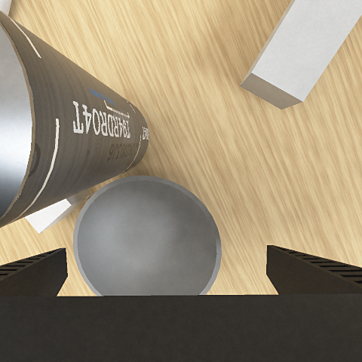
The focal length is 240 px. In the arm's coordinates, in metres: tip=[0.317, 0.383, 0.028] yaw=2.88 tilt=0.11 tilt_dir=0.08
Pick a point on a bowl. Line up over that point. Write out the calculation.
Bowl: pixel (146, 240)
Spot straight below the gripper: (171, 230)
Offset right in the image ≈ -0.019 m
Offset up in the image ≈ -0.008 m
Image right, in the arm's axes = (cos(yaw), sin(yaw)) = (cos(2.88), sin(2.88)) = (-0.966, 0.259)
Image up, in the arm's axes = (-sin(yaw), cos(yaw)) = (-0.259, -0.966)
Move = offset right × image right + offset up × image up = -0.019 × (-0.966, 0.259) + (-0.008) × (-0.259, -0.966) = (0.020, 0.003) m
Target = tip + move = (0.317, 0.383) + (0.020, 0.003) = (0.337, 0.386) m
Distance to move = √(0.020² + 0.003²) = 0.02022 m
Lined up to begin with (within 0.02 m)? 0.02022 ≥ 0.02, so no
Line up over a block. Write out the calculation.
Block: pixel (301, 49)
Spot straight below the gripper: (171, 230)
Offset right in the image ≈ 0.070 m
Offset up in the image ≈ 0.109 m
Image right, in the arm's axes = (cos(yaw), sin(yaw)) = (cos(2.88), sin(2.88)) = (-0.966, 0.259)
Image up, in the arm's axes = (-sin(yaw), cos(yaw)) = (-0.259, -0.966)
Move = offset right × image right + offset up × image up = 0.070 × (-0.966, 0.259) + 0.109 × (-0.259, -0.966) = (-0.096, -0.087) m
Target = tip + move = (0.317, 0.383) + (-0.096, -0.087) = (0.221, 0.296) m
Distance to move = √((-0.096)² + (-0.087)²) = 0.130 m
Lined up to begin with (within 0.02 m)? 0.130 ≥ 0.02, so no
